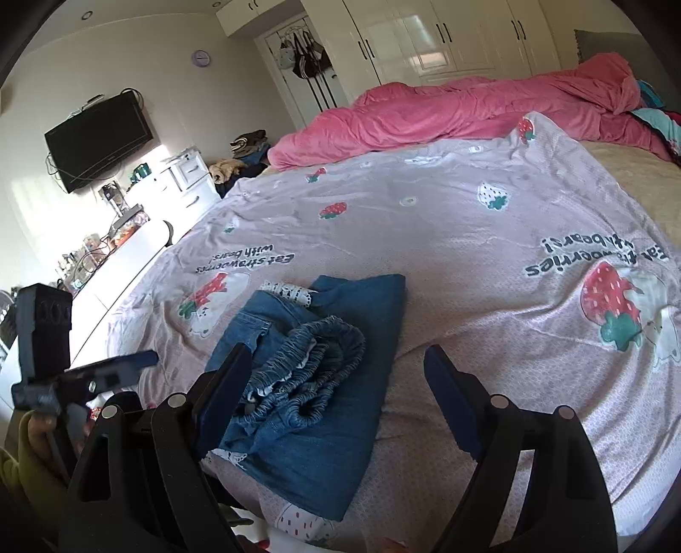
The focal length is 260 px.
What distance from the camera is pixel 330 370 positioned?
0.681 ft

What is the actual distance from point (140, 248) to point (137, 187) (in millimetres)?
415

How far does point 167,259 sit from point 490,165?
87.1 cm

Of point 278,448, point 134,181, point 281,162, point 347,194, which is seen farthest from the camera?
point 134,181

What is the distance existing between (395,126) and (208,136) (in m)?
1.97

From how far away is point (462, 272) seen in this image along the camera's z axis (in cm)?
27.0

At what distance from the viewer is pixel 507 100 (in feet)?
1.78

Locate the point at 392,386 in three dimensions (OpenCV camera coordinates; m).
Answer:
(0.043, 0.086, 0.194)

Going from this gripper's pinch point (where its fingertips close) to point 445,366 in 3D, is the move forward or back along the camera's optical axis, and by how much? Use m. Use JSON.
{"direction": "back", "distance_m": 0.039}

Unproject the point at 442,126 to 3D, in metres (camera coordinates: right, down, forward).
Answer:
(0.316, -0.467, 0.646)

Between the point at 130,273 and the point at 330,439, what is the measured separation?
141.7 centimetres

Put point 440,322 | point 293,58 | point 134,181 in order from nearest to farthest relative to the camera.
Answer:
point 440,322
point 134,181
point 293,58

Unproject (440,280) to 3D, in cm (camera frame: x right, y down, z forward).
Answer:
(11.3, 0.1, 27.4)

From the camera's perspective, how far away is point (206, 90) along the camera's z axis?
177.1cm

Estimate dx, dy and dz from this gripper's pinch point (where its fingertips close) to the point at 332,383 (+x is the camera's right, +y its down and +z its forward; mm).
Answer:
(-6, 46, 69)

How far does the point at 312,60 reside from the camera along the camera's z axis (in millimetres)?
2349

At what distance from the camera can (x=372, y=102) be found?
1.28 meters

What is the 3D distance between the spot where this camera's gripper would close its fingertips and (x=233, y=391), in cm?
5.9

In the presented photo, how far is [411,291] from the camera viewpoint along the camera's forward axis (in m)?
0.28

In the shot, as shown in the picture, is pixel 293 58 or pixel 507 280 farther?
pixel 293 58

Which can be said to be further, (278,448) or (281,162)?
(281,162)

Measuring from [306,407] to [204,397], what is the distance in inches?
5.06

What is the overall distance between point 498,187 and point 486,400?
405mm

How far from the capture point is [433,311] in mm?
245

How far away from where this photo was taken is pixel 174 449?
47 millimetres

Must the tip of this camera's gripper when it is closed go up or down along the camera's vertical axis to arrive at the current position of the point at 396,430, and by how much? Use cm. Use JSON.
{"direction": "down", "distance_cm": 7.4}

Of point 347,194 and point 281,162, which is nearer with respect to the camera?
point 347,194
